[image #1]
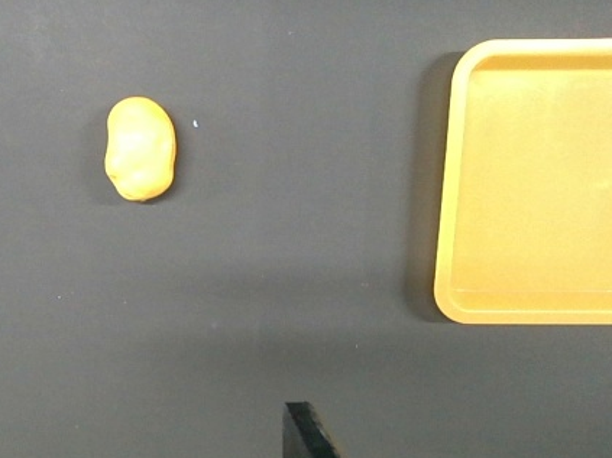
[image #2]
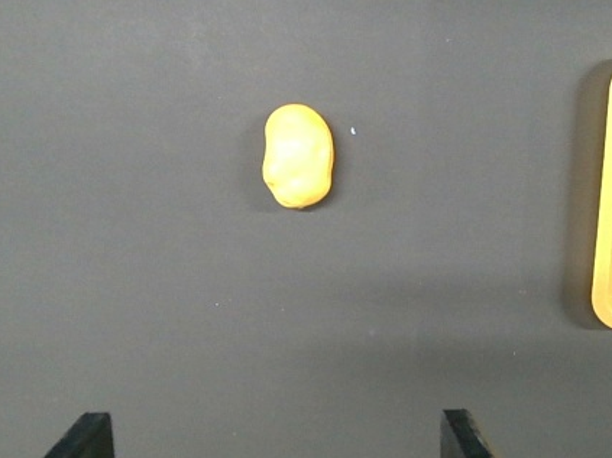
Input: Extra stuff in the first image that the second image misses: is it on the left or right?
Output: Right
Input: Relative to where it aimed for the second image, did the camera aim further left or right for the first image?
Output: Right
